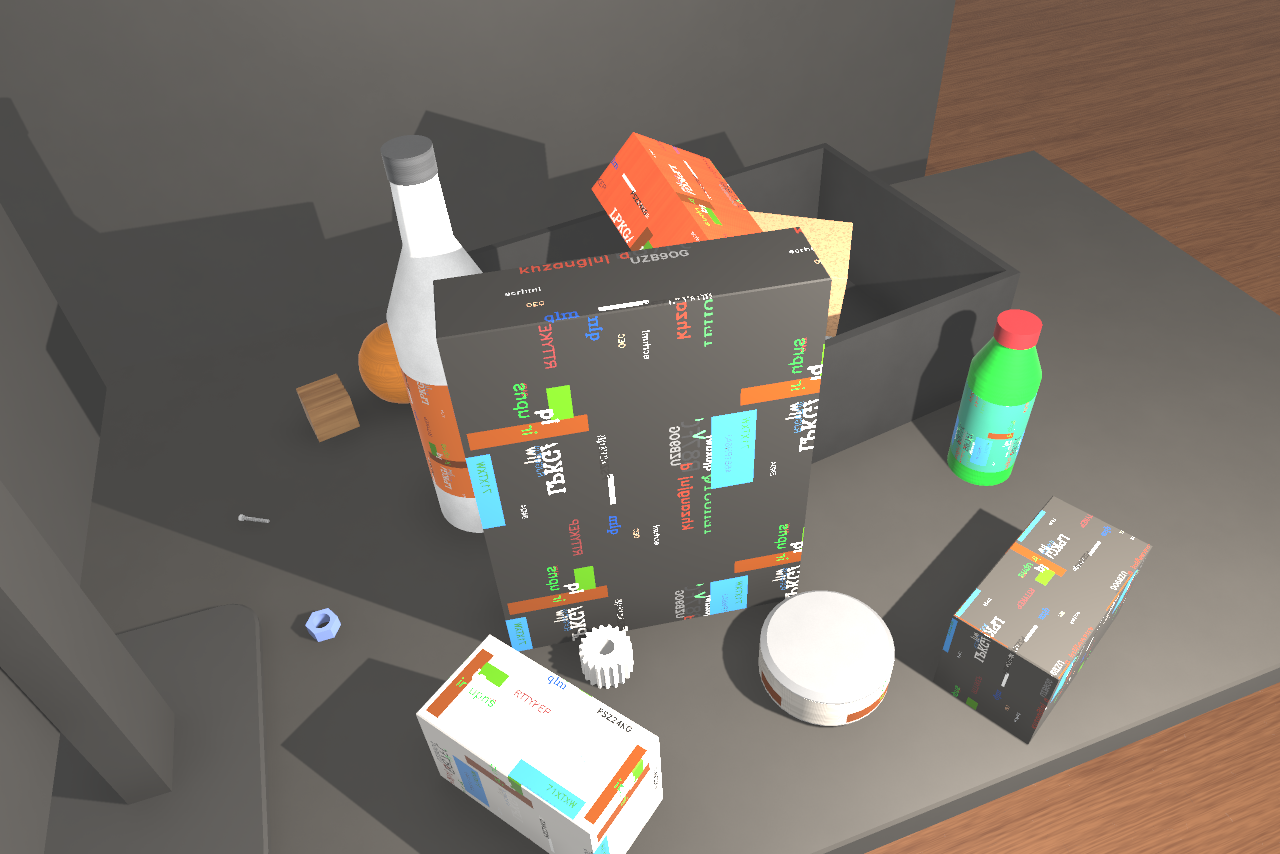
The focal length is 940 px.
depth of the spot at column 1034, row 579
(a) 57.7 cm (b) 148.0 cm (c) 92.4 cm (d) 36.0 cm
(a)
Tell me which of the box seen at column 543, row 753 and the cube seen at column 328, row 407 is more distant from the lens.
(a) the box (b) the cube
(b)
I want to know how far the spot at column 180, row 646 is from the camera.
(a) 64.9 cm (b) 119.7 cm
(a)
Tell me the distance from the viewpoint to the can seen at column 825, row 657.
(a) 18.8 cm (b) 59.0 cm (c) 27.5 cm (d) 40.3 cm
(b)
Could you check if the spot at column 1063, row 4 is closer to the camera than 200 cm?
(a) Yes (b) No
(b)
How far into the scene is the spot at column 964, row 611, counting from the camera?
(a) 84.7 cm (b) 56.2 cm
(b)
